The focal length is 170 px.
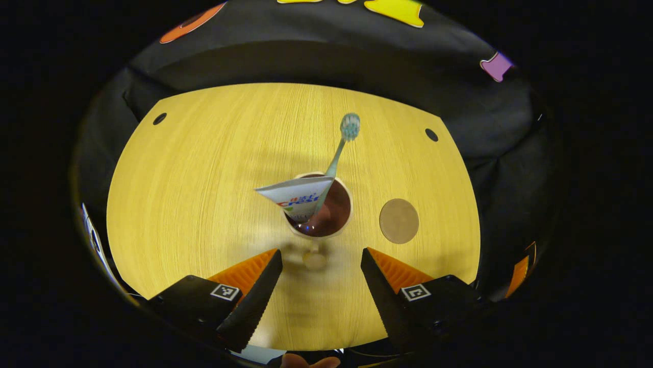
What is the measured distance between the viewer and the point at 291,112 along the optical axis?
1.154 feet

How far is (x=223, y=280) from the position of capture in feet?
0.25

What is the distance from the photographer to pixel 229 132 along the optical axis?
29.5 centimetres

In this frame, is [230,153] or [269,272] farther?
[230,153]

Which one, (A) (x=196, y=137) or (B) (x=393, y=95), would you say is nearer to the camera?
(A) (x=196, y=137)

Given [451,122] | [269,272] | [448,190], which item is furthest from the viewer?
[451,122]

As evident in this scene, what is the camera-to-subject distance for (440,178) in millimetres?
378

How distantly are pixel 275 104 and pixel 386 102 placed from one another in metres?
0.36

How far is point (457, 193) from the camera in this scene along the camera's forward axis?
374 millimetres

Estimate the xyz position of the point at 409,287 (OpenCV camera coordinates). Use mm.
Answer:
(50, 67, 71)

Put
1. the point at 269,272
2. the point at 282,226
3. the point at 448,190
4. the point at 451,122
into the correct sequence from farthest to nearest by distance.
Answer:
the point at 451,122
the point at 448,190
the point at 282,226
the point at 269,272

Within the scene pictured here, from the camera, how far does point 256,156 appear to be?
291 mm

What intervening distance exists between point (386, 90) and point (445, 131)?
30.5 centimetres

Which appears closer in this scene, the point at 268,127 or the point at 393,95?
the point at 268,127

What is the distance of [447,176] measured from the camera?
15.27 inches

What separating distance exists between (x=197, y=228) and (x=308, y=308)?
0.25m

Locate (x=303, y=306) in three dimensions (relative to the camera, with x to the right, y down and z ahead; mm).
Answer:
(-37, 226, 204)

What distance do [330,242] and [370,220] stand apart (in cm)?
8.8

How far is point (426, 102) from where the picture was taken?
0.44 m

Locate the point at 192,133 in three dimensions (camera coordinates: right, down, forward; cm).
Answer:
(-31.9, -14.9, 26.9)

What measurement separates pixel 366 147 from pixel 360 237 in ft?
0.73

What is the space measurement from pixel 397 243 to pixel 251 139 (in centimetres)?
37.9

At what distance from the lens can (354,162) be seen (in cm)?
33.2
